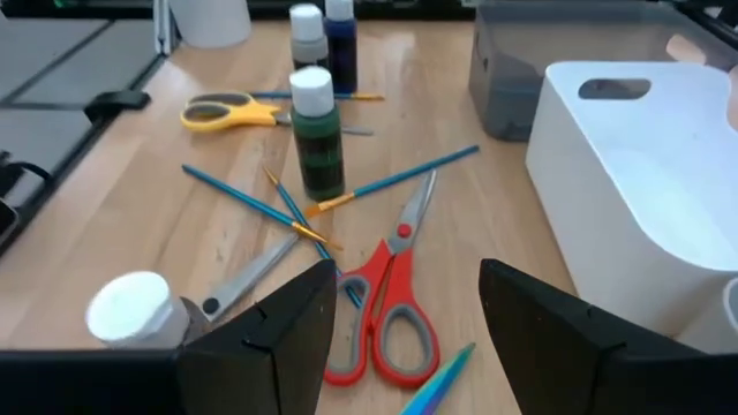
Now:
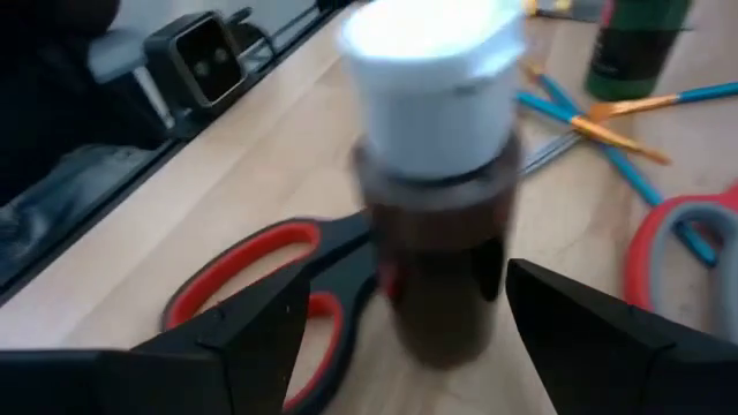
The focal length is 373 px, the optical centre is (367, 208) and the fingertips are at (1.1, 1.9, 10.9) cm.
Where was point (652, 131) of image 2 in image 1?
[341, 222]
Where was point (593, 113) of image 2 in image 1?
[308, 212]
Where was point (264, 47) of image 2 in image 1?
[34, 179]
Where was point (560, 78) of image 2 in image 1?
[289, 185]
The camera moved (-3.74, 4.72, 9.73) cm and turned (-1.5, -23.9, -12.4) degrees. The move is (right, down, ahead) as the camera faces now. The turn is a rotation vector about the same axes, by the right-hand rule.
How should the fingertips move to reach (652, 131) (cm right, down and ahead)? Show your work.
In image 1: (341, 222)
Lens distortion: small
Without the rotation = (341, 222) rotated by (1.5, 23.9, 12.4) degrees = (499, 224)
Disparity in x = 499 − 652 = -153 px
Pixels from centre = 499 − 367 = 132 px
Depth = (focal length × move right − pixels from centre × move ahead) / disparity = (373 × (-3.74) − 132 × 9.73) / (-153) = (-1395.02 − 1284.36) / (-153) = -2679.38 / (-153) = 17.5 cm
Right of the camera ≈ 13.6 cm
Down from the camera ≈ -3.7 cm
Offset = (right, down, depth) − fingertips = (13.6, -3.7, 17.5) − (1.1, 1.9, 10.9) = (12.5, -5.6, 6.6) cm
Between the fingers? no
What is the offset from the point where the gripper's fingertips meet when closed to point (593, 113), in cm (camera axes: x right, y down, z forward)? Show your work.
In image 1: (308, 212)
Lens distortion: small
Without the rotation = (308, 212) rotated by (1.5, 23.9, 12.4) degrees = (467, 206)
Disparity in x = 467 − 593 = -126 px
Pixels from centre = 467 − 367 = 100 px
Depth = (focal length × move right − pixels from centre × move ahead) / disparity = (373 × (-3.74) − 100 × 9.73) / (-126) = (-1395.02 − 973) / (-126) = -2368.02 / (-126) = 18.8 cm
Right of the camera ≈ 11.5 cm
Down from the camera ≈ -4.9 cm
Offset = (right, down, depth) − fingertips = (11.5, -4.9, 18.8) − (1.1, 1.9, 10.9) = (10.4, -6.8, 7.9) cm
Between the fingers? no
